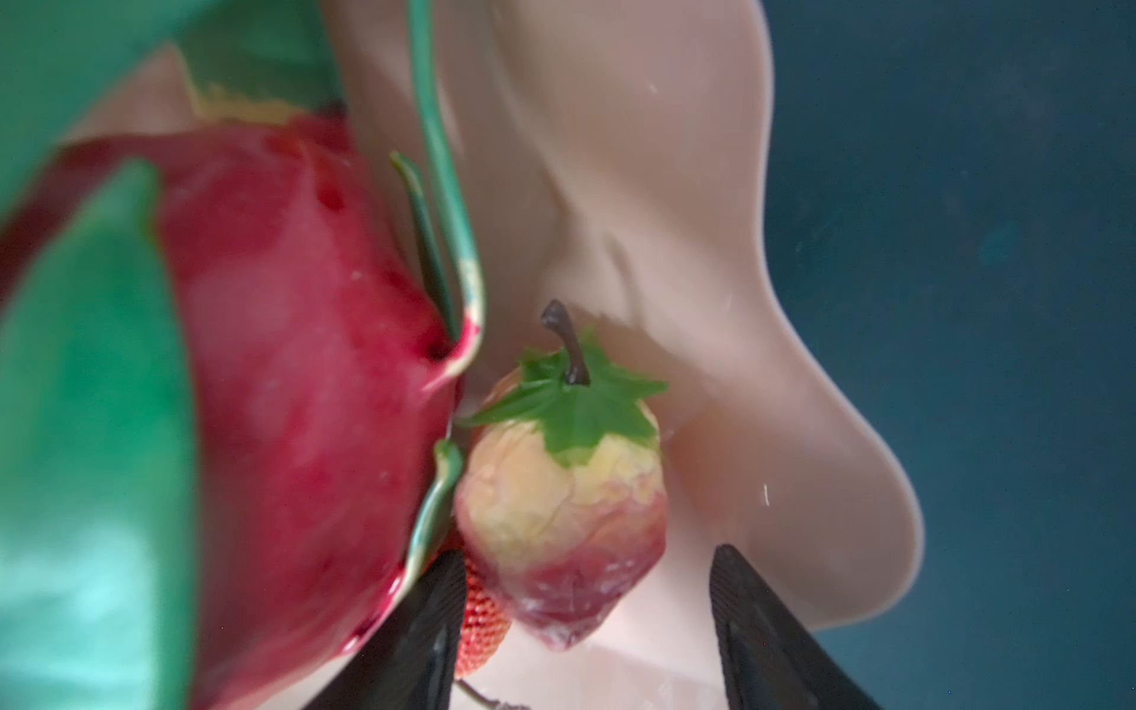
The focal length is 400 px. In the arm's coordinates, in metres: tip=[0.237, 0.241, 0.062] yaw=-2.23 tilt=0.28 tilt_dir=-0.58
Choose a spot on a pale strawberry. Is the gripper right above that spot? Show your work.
Pale strawberry: pixel (565, 491)
Where the gripper would land: (576, 572)
Gap right in the picture ~ -0.001 m
Gap up in the picture ~ 0.024 m
Picture right, in the arm's axes = (cos(yaw), sin(yaw)) = (cos(-2.23), sin(-2.23)) = (-0.612, -0.790)
Picture up, in the arm's axes = (-sin(yaw), cos(yaw)) = (0.790, -0.612)
Move = gap right * picture right + gap up * picture up = -0.001 * (-0.612, -0.790) + 0.024 * (0.790, -0.612) = (0.020, -0.014) m
Target = tip + move = (0.237, 0.241) + (0.020, -0.014) = (0.257, 0.227) m
Length of the move = sqrt(0.020**2 + (-0.014)**2) = 0.024 m
Lined up (within 0.02 m)? 0.024 >= 0.02, so no
